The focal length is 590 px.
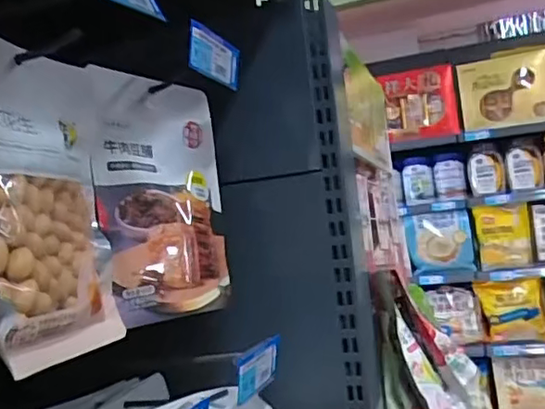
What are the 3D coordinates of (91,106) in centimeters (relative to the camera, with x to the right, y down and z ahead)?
(-15.6, -8.4, 50.2)

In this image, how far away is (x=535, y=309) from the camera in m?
2.302

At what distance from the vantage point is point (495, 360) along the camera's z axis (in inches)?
93.11

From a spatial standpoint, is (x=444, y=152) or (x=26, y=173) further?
(x=444, y=152)

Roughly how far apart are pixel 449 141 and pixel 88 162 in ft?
7.185

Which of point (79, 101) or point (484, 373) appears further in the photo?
point (484, 373)

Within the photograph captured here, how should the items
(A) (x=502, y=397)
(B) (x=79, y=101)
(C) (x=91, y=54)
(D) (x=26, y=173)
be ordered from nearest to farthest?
1. (D) (x=26, y=173)
2. (B) (x=79, y=101)
3. (C) (x=91, y=54)
4. (A) (x=502, y=397)

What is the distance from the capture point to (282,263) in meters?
0.733

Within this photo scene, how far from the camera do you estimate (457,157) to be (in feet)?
8.058

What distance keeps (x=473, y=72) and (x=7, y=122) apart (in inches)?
91.63

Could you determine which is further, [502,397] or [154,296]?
[502,397]

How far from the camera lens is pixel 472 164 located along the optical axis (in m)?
2.427

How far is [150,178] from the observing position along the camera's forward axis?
54.4 centimetres

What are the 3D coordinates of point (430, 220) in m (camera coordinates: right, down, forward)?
(0.656, 0.065, 2.453)

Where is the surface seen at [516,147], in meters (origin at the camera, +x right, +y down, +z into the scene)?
(0.982, -0.228, 2.378)

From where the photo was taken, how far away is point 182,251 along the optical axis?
0.534 metres

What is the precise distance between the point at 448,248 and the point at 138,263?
6.897ft

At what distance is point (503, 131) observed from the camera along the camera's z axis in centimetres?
239.4

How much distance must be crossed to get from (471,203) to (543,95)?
0.504 metres

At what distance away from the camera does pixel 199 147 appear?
609 mm

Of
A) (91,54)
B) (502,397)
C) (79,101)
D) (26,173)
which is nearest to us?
(26,173)

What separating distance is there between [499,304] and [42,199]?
2249 millimetres

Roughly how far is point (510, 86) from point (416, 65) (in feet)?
1.321
